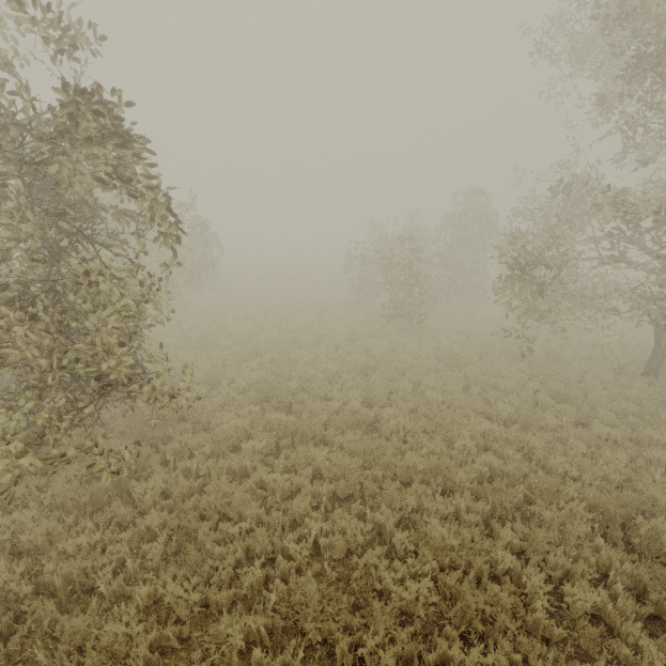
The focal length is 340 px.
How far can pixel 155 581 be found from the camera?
465cm

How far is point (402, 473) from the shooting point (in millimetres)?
6908

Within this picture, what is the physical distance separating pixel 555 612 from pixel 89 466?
6.89 metres

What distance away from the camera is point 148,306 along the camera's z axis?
17.9 m

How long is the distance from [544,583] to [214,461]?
235 inches

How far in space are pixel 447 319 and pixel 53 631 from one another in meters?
18.4

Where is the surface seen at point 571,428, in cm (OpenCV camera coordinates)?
(616, 245, 889)

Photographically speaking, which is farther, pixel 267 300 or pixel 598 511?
pixel 267 300

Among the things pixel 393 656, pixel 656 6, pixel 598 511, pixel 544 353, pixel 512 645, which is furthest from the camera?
pixel 544 353

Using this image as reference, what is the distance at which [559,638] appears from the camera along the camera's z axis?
448 centimetres

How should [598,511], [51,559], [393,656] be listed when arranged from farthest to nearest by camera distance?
1. [598,511]
2. [51,559]
3. [393,656]

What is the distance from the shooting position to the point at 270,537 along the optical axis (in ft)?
17.8

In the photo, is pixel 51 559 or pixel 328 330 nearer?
pixel 51 559

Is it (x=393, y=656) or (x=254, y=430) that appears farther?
(x=254, y=430)

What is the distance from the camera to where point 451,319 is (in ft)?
62.4

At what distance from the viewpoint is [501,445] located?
8.25 m

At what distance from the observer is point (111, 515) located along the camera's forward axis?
232 inches

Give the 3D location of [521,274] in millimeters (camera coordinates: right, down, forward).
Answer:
(5471, -1722, 10014)

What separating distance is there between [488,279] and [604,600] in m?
20.0

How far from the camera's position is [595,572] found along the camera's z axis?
16.8 ft

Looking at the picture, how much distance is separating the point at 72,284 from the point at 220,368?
260 inches

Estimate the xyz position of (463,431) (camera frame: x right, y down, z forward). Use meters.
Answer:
(3.08, 2.32, 8.11)

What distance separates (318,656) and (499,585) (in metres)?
2.87
